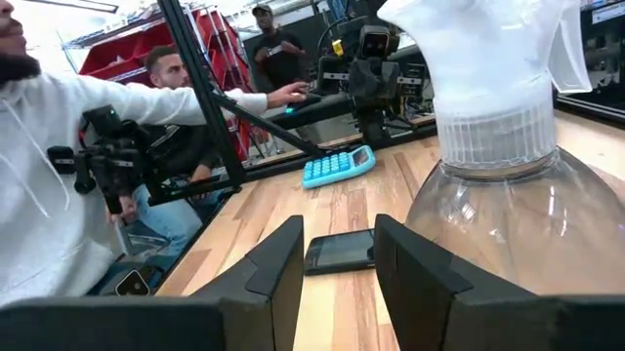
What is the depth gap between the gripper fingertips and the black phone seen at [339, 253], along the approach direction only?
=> The forward distance from the fingertips along the gripper's axis to the black phone seen at [339, 253] is 24.2 centimeters.
